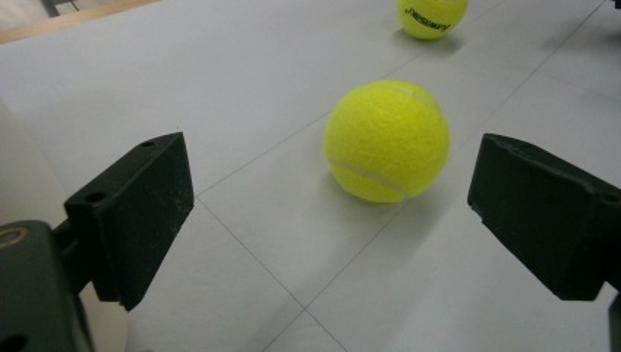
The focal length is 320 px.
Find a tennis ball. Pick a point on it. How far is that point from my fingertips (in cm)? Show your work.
Where the fingertips would meet: at (324, 162), depth ≈ 10.8 cm
Tennis ball: at (387, 135), depth ≈ 14.6 cm
Forward = object depth - fingertip depth = 14.6 - 10.8 = 3.8 cm
Right of the fingertips ≈ 3.1 cm
Down from the fingertips ≈ -1.4 cm
Distance = √(forward² + right² + down²) = √(3.8² + 3.1² + (-1.4)²) = 5.1 cm
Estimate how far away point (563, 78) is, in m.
0.290
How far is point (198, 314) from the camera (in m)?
0.143
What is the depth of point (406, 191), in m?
0.158
